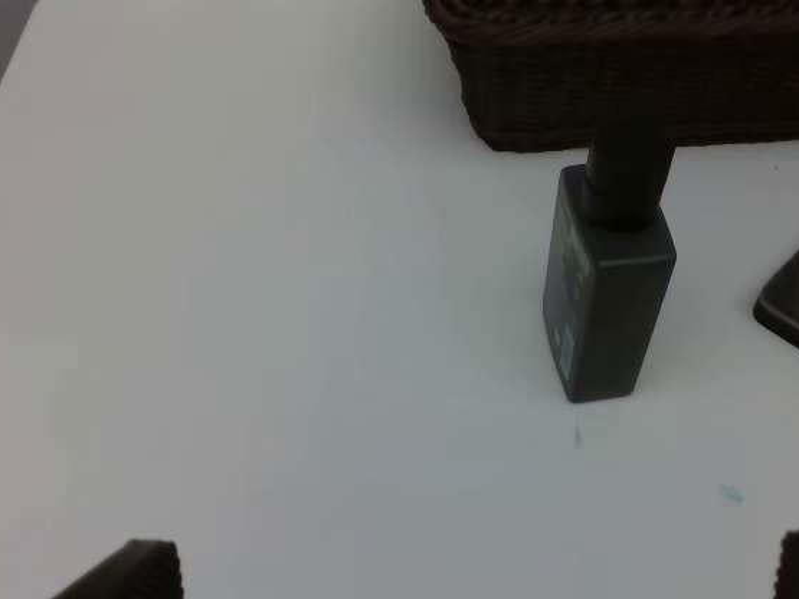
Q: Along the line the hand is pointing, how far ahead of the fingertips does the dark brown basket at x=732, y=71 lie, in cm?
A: 38.4 cm along the approach axis.
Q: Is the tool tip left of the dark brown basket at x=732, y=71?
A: Yes
